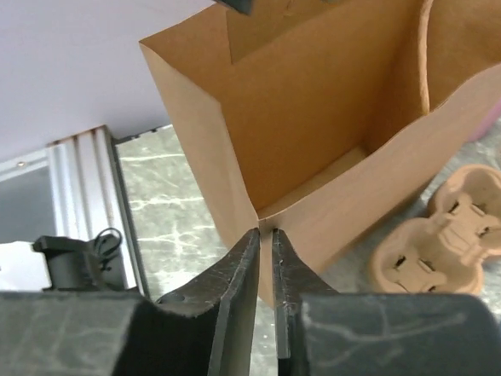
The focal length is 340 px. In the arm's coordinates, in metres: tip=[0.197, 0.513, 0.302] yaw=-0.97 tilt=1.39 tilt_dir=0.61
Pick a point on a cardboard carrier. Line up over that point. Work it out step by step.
Cardboard carrier: pixel (316, 112)
Going straight down, the gripper lands at: (264, 237)
Error right in the picture ~ 0.039 m
Error up in the picture ~ 0.184 m
Picture right, in the arm's axes = (cos(yaw), sin(yaw)) = (cos(-0.97), sin(-0.97)) = (0.565, -0.825)
Picture up, in the arm's axes = (-sin(yaw), cos(yaw)) = (0.825, 0.565)
Move = error right * picture right + error up * picture up = 0.039 * (0.565, -0.825) + 0.184 * (0.825, 0.565) = (0.174, 0.072) m
Target = tip + move = (0.197, 0.513) + (0.174, 0.072) = (0.371, 0.585) m
Distance to move = sqrt(0.174**2 + 0.072**2) = 0.188 m
Lined up to begin with (within 0.02 m)? 0.188 >= 0.02, so no
